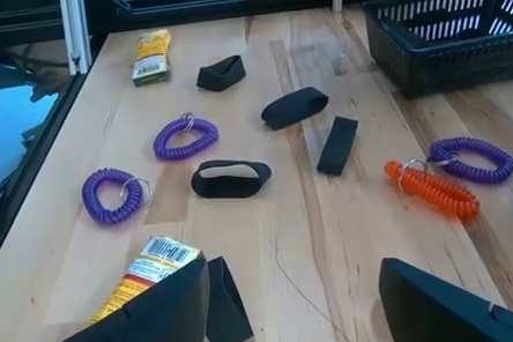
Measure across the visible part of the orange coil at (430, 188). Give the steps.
Actual span ~ 6.6 cm
Opposite edges: (385, 165), (478, 212)
Apparent span = sqrt((478 - 385)**2 + (212 - 165)**2) = 104 px
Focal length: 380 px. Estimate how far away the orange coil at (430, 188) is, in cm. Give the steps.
Depth = focal length * actual span / apparent span = 380 * 6.6 / 104 = 24.1 cm
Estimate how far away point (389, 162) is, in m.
0.27
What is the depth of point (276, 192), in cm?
27.4
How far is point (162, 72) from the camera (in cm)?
39.1
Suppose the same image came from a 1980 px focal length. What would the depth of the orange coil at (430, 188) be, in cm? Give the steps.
Depth = focal length * actual span / apparent span = 1980 * 6.6 / 104 = 125.7 cm
